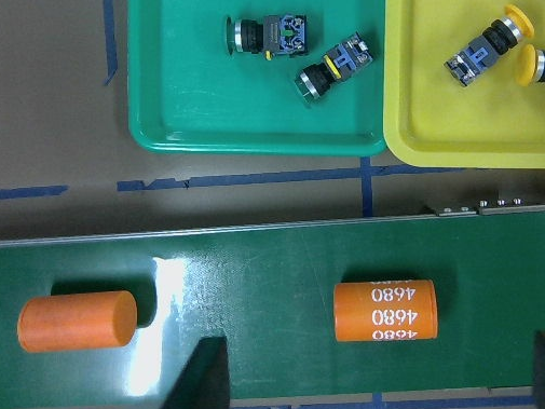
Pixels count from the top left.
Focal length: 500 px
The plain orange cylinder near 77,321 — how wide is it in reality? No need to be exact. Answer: Approx. 4 cm
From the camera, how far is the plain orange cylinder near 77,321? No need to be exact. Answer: Approx. 41 cm
